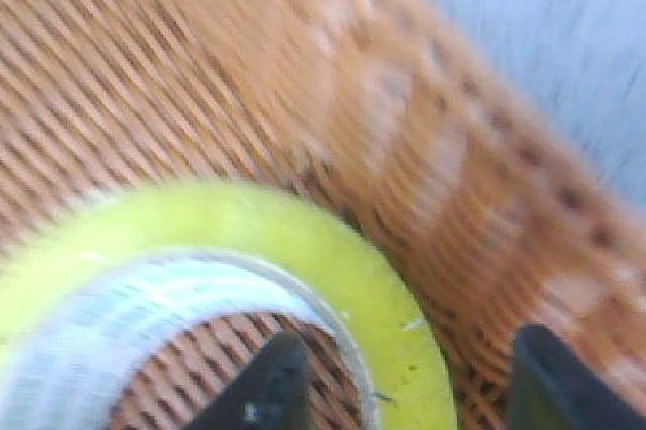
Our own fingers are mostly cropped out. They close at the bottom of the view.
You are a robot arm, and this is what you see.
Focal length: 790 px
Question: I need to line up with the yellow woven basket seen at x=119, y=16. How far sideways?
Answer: 3 inches left

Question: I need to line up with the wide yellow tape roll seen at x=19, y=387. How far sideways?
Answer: 3 inches left

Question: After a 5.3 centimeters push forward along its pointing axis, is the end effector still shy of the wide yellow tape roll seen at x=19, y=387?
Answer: no

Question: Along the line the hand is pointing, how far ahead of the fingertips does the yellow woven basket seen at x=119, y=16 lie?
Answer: ~6 inches

